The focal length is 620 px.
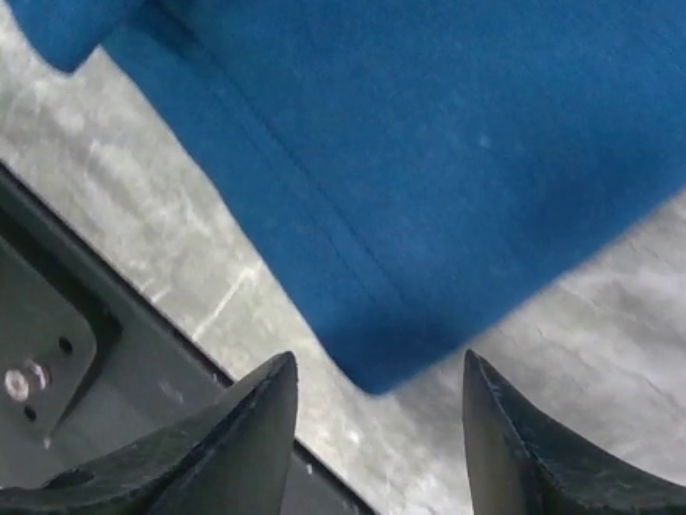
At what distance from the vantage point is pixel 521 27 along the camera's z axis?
12.5 centimetres

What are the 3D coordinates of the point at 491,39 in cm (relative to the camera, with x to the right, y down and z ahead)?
(3.1, -4.5, 12.9)

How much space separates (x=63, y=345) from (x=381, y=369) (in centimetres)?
11.1

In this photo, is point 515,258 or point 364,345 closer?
point 515,258

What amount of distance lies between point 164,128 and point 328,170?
0.052m

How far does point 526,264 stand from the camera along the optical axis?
13.9 cm

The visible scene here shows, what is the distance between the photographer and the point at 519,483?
0.240 ft

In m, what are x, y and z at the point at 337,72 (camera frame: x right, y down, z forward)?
(-0.001, -0.043, 0.146)

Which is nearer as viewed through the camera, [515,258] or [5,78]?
[515,258]

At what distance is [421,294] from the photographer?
152 mm

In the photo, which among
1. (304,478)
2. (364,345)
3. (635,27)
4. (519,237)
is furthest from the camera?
(304,478)

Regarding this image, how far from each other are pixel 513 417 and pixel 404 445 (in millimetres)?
81

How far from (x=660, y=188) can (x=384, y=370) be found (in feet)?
0.273

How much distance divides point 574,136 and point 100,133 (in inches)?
5.23

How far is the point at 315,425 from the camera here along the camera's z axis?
0.185m

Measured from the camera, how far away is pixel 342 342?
0.551 feet

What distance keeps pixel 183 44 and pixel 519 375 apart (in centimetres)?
11.9

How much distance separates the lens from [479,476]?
111mm

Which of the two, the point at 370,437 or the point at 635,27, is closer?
the point at 635,27

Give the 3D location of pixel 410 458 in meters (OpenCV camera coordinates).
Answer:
(0.020, 0.058, 0.174)

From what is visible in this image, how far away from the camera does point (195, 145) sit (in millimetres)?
170

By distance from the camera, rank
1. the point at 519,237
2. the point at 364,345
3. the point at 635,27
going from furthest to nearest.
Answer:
the point at 364,345 → the point at 519,237 → the point at 635,27

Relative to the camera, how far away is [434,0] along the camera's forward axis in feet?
0.432
